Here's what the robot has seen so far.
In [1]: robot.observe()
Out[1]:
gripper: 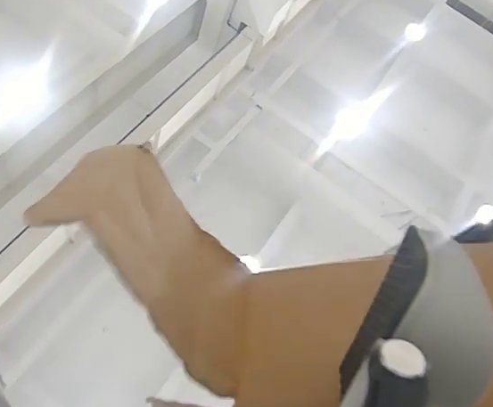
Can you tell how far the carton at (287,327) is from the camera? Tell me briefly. Maybe 15 cm.
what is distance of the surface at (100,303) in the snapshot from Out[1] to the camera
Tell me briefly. 396 cm.
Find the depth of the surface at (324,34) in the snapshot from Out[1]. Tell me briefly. Somewhere near 527 cm.
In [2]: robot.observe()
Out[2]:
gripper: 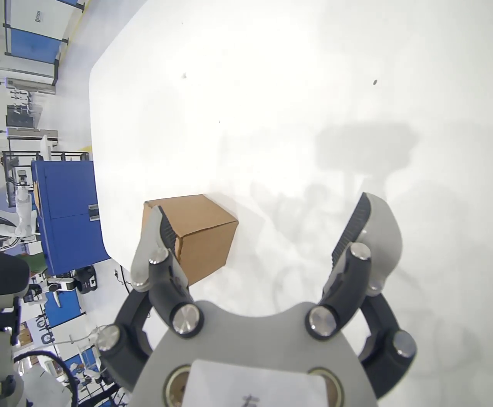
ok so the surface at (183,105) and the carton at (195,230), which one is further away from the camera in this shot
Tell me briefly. That would be the surface at (183,105).
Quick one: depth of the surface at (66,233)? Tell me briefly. 92 cm.
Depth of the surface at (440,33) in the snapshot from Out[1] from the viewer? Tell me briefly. It's roughly 557 cm from the lens.
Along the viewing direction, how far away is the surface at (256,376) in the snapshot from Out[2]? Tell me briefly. The surface at (256,376) in the snapshot from Out[2] sits about 4 cm away.
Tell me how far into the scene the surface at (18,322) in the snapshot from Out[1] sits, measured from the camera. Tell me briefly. Its depth is about 377 cm.
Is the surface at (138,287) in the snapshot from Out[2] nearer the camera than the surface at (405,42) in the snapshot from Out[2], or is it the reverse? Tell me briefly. That's the surface at (138,287) in the snapshot from Out[2].
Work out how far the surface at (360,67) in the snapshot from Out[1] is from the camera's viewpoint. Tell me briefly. Approximately 523 cm.
